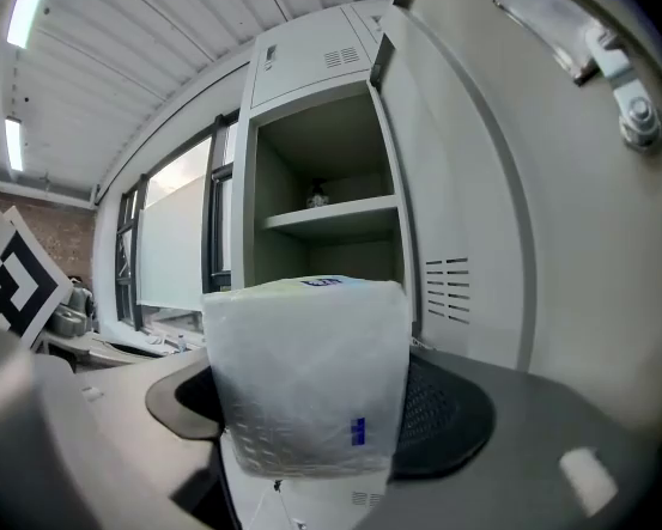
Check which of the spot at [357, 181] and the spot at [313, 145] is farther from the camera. spot at [357, 181]
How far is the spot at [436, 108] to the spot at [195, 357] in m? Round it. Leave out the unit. 0.26
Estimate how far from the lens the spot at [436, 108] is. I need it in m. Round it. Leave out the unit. 0.12
